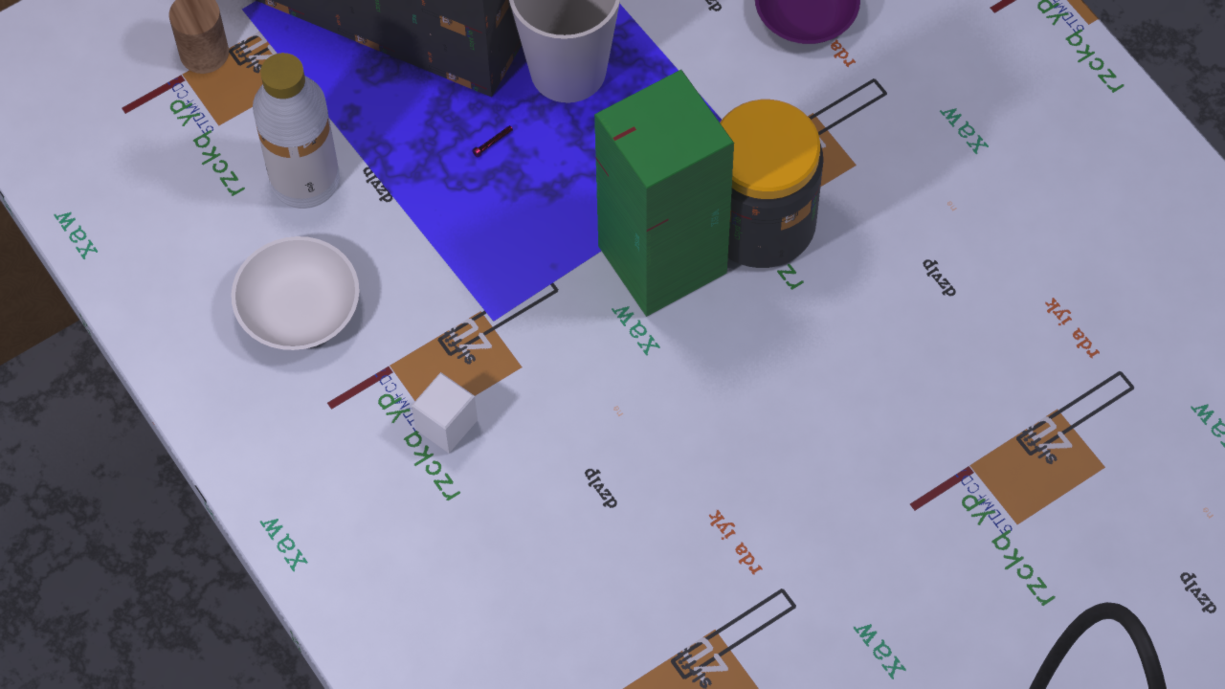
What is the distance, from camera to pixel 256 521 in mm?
2009

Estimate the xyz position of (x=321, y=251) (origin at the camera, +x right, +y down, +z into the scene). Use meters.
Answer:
(-0.213, -0.068, 2.083)

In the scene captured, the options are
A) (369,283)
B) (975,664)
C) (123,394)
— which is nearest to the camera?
(975,664)

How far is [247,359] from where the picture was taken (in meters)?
2.065

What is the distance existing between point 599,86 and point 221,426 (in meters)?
0.389

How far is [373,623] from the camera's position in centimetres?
197.4

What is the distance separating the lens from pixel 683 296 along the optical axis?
2082 mm

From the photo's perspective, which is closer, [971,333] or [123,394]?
[971,333]

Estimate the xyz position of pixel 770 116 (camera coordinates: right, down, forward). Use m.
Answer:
(0.112, -0.161, 2.017)

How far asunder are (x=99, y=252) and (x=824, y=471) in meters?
0.558

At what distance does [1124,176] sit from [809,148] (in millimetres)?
272

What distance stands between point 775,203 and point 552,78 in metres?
0.220

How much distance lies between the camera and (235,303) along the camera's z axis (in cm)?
205.9

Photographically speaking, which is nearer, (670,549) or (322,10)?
(670,549)

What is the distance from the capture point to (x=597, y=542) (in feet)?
6.558

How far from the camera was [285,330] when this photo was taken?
2.071m

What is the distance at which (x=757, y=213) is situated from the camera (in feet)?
6.612
